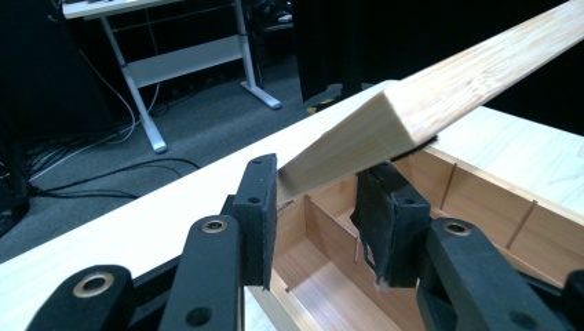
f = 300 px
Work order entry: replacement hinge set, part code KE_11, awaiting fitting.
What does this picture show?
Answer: A black robotic gripper is positioned at a tilted piece of light wood above an open, divided wooden box on a pale table.
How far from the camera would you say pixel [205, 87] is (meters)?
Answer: 2.30
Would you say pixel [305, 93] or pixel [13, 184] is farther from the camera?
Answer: pixel [305, 93]
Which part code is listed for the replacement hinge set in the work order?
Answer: KE_11
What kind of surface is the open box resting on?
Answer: A pale, light-coloured tabletop
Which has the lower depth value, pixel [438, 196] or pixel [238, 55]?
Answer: pixel [438, 196]
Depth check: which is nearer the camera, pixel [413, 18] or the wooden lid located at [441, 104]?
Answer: wooden lid located at [441, 104]
